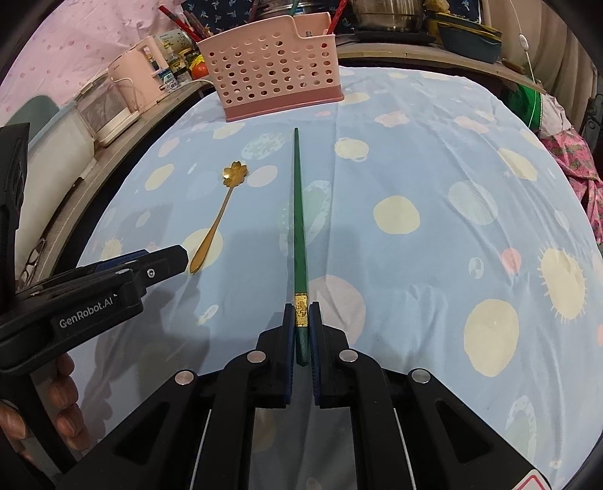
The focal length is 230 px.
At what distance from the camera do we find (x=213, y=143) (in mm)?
274

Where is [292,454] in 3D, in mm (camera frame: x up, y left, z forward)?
(-106, 5, 90)

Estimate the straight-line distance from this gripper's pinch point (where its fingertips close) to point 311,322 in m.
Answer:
0.026

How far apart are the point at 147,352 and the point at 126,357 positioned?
0.029m

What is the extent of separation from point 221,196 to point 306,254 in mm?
111

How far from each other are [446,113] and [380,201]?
0.204 metres

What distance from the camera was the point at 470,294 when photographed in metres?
0.113

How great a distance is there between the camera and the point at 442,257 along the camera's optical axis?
0.427 ft

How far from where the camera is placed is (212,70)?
0.237m

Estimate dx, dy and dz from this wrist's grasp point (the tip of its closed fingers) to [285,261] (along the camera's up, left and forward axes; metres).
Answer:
(0.032, 0.013, 0.025)

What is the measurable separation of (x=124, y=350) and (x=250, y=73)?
13.87 inches

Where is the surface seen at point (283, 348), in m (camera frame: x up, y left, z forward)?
(-0.036, 0.007, 0.084)

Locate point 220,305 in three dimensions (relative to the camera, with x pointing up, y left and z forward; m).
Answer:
(-0.035, 0.055, 0.147)

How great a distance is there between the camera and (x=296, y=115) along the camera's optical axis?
265mm

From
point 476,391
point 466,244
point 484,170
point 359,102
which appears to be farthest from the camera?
point 359,102

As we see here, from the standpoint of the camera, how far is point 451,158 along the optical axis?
0.569 feet

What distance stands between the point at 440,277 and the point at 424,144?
5.66 inches

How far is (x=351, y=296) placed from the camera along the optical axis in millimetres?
132

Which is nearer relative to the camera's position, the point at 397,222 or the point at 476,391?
the point at 476,391

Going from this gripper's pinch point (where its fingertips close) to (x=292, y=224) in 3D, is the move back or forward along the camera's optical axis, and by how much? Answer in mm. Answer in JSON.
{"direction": "forward", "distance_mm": 41}

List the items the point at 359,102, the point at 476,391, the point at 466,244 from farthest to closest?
1. the point at 359,102
2. the point at 466,244
3. the point at 476,391

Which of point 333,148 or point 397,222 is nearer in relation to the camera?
point 397,222

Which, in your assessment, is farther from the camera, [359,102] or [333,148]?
[359,102]

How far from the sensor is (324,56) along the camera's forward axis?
22.9cm

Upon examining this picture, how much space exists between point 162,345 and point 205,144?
10.30 inches

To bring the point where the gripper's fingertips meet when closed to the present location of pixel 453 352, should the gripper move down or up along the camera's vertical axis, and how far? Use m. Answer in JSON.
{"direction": "down", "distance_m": 0.018}

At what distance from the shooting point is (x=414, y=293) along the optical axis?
0.406 feet
